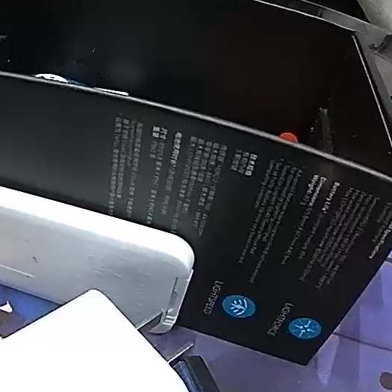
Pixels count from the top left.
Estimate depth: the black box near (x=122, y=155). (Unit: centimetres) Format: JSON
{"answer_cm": 10.6}
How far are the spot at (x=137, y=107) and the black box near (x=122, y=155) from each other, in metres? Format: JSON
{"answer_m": 0.013}
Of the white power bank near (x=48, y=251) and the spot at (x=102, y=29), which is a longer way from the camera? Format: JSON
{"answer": "spot at (x=102, y=29)"}
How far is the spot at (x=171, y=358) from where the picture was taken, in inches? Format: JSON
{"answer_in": 5.3}
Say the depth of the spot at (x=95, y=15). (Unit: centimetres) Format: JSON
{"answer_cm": 20.1}
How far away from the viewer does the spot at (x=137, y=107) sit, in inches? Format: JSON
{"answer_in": 3.9}
